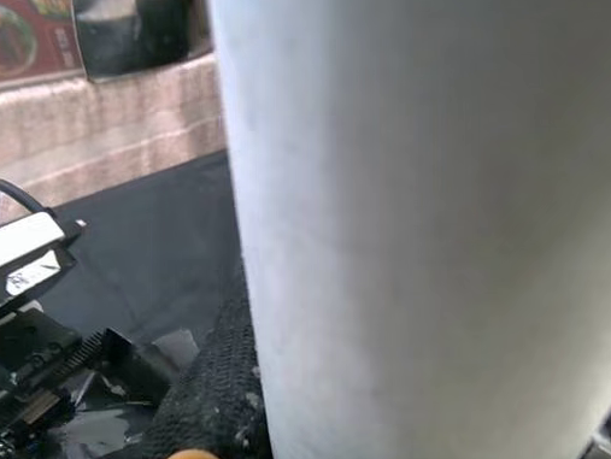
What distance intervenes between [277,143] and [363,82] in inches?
0.44

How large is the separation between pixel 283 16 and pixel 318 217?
0.018 meters

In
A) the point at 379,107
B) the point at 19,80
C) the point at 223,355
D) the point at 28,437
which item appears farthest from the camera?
the point at 19,80

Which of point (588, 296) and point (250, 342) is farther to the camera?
point (250, 342)

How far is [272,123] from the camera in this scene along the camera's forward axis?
4.8 centimetres

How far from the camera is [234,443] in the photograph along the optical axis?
6.2 cm

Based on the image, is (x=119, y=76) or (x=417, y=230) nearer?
(x=417, y=230)

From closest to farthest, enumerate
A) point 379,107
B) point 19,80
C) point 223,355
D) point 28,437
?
point 379,107, point 223,355, point 28,437, point 19,80

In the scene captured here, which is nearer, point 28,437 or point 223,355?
point 223,355

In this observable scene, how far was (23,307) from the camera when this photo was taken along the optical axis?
0.242 meters

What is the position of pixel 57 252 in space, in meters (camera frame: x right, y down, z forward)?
(-0.107, 0.010, 0.218)

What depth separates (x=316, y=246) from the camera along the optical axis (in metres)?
0.050

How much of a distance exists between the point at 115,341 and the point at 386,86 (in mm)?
268

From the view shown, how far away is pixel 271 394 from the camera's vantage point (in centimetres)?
6.3

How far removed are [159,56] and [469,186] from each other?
79.2cm

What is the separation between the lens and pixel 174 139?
81.6cm

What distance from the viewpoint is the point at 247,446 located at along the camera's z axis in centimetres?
6.3

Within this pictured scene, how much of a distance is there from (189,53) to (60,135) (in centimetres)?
23.4

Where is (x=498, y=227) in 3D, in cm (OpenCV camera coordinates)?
(1.7, 0.0, 4.3)

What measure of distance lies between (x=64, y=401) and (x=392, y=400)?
24.1 cm

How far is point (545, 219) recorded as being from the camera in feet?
0.137

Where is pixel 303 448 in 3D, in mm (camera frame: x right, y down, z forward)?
(0, 29, 63)

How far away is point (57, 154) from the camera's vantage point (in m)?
0.721
